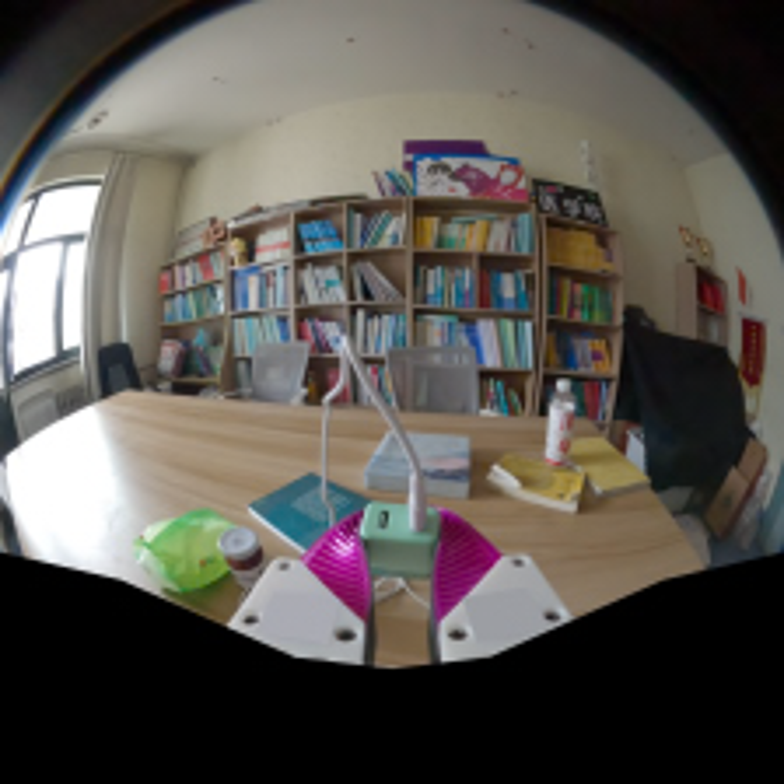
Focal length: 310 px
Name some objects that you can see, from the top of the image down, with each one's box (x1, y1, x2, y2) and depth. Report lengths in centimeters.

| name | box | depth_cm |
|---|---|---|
| wooden bookshelf | [228, 196, 539, 416] | 184.7 |
| wooden bookshelf | [536, 214, 623, 430] | 150.8 |
| wooden bookshelf | [158, 242, 234, 396] | 222.4 |
| gray mesh chair | [252, 340, 312, 402] | 196.1 |
| gray mesh chair | [385, 346, 480, 413] | 146.6 |
| plastic bottle | [546, 378, 578, 466] | 58.6 |
| teal book | [364, 430, 472, 497] | 61.2 |
| yellow book | [570, 438, 651, 497] | 56.2 |
| yellow book | [486, 452, 584, 511] | 55.5 |
| teal book | [248, 472, 371, 553] | 48.8 |
| green plastic bag | [133, 508, 234, 592] | 30.9 |
| plastic bottle | [217, 528, 262, 592] | 30.8 |

